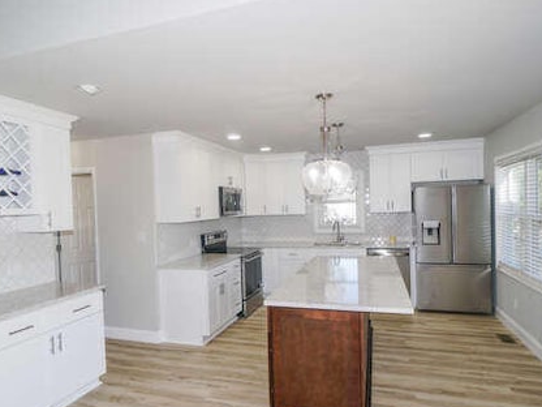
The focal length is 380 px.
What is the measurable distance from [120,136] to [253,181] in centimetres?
251

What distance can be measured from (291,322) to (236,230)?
4262 mm

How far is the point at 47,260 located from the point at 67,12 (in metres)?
2.36

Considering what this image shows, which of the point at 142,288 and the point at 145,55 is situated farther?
the point at 142,288

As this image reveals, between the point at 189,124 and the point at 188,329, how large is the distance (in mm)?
2271

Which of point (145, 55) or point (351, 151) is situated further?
point (351, 151)

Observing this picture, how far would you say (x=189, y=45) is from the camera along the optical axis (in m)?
2.06

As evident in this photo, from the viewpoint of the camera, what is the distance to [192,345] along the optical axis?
4.18 m

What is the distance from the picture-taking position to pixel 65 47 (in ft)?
6.69

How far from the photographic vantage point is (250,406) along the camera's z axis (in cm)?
288

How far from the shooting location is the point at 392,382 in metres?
3.21

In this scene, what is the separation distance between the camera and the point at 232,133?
4537 mm

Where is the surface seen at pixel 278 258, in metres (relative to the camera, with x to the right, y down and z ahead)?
(0.11, 0.90, 6.08)

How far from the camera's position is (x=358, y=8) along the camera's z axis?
1763mm

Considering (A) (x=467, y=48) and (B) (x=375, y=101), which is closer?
(A) (x=467, y=48)

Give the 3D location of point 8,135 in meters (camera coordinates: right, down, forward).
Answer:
(-2.01, -0.52, 2.89)

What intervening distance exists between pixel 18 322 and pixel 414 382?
3.13 meters

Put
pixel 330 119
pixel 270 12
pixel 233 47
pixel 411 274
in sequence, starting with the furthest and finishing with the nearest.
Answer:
pixel 411 274, pixel 330 119, pixel 233 47, pixel 270 12

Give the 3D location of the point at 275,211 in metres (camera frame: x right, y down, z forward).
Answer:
(0.07, 0.15, 6.42)

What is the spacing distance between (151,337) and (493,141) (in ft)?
16.2

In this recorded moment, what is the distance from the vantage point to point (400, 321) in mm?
4849

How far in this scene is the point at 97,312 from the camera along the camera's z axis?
322cm

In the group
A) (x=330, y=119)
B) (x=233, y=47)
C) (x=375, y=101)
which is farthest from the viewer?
(x=330, y=119)
